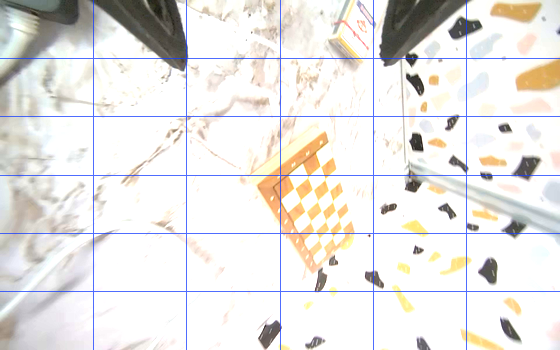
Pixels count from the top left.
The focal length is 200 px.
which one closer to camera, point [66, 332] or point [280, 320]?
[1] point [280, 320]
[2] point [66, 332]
2
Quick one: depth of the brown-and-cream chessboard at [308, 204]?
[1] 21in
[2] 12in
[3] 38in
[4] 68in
2
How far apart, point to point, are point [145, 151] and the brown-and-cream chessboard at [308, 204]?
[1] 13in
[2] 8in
2
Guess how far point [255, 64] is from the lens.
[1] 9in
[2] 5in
1
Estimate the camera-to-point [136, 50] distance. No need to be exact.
7in.
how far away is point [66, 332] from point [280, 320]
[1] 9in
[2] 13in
2
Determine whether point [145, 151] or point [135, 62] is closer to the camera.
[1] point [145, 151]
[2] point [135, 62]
2
